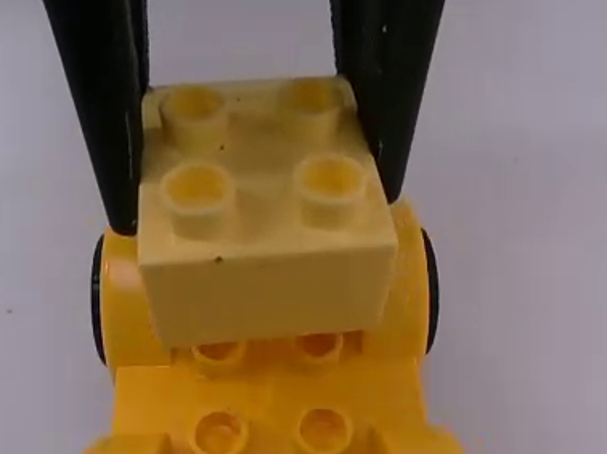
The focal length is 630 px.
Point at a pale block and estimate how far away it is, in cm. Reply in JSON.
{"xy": [267, 223], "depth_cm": 8.3}
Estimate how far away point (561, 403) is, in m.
0.121
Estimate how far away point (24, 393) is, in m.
0.123
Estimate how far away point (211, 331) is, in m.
0.090
